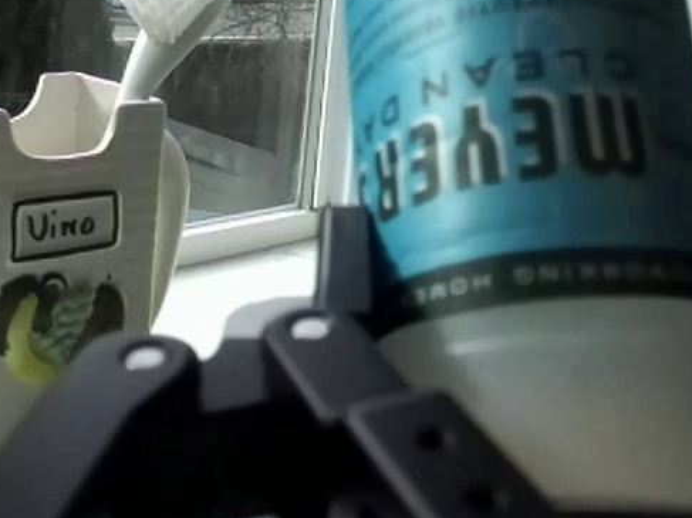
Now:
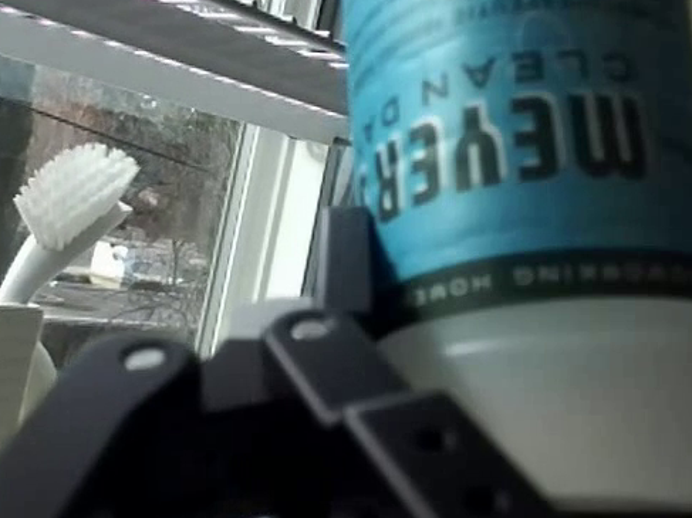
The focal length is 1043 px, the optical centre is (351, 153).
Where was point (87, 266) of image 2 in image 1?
hidden
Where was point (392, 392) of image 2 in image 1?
on the gripper
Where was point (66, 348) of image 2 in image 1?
[184, 109]
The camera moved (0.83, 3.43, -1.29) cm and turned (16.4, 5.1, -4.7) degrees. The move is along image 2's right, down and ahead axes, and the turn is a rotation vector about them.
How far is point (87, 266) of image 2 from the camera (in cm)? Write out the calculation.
Same point in image 1: hidden, so can't triangulate
Estimated depth ≈ 82.7 cm
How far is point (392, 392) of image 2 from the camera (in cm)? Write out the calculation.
Same point in image 1: it moves with the camera, so can't triangulate
Estimated depth ≈ 10.7 cm
